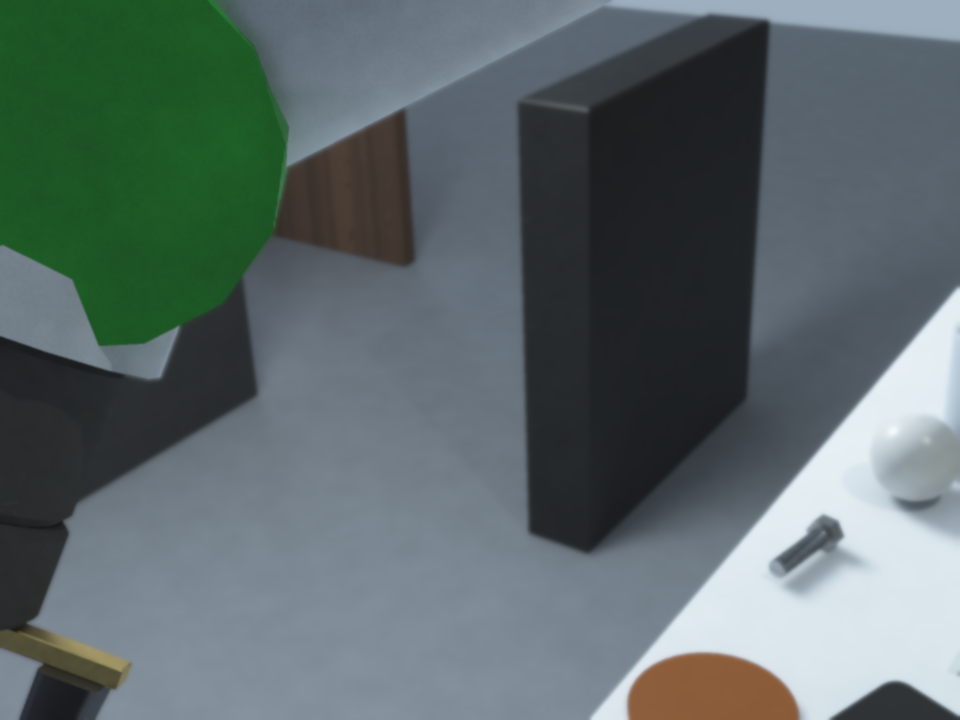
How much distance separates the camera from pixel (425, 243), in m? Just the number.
3.287
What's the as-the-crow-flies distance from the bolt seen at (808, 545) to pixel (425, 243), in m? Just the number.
2.563
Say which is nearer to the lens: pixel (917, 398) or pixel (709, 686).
pixel (709, 686)
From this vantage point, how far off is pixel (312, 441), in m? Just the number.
2.424
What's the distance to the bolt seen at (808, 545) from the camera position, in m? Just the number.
0.777
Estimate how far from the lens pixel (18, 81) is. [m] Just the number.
0.302
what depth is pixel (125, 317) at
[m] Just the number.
0.330
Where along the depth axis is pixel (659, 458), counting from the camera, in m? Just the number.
2.214
